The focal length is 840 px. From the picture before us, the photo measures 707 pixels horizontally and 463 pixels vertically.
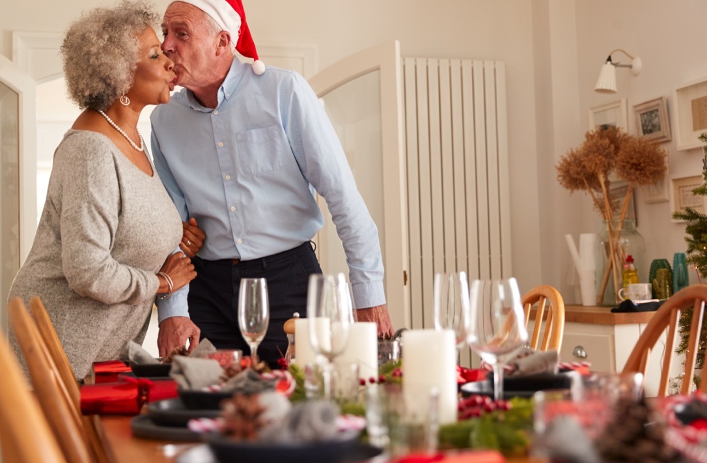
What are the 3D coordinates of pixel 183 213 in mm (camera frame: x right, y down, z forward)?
(-529, -55, 2629)

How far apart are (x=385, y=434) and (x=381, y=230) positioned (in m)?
3.14

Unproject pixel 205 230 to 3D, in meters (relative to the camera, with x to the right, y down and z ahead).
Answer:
(-0.45, 0.00, 2.57)

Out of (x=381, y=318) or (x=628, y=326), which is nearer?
(x=381, y=318)

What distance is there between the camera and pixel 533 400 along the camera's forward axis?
3.79 feet

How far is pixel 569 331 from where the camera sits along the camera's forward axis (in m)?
3.78

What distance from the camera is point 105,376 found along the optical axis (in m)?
1.82

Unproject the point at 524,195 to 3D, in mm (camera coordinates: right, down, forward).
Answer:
(986, -210, 4855)

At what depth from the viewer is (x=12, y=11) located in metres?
4.10

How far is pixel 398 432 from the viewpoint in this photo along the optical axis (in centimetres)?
87

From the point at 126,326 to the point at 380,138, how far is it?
2017 millimetres

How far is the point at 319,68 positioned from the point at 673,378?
2.37 m

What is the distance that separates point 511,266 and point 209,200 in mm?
2625

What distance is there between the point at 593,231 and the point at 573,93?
31.3 inches

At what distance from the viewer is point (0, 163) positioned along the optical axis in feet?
12.9

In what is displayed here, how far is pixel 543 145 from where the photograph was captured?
4819 mm

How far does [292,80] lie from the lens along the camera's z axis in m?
2.56

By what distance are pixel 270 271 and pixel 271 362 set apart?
0.27m

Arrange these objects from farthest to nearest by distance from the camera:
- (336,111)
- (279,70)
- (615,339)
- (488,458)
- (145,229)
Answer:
(336,111), (615,339), (279,70), (145,229), (488,458)

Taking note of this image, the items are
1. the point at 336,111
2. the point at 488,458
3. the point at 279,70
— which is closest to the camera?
the point at 488,458

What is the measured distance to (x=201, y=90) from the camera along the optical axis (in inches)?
103

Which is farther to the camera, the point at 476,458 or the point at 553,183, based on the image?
the point at 553,183
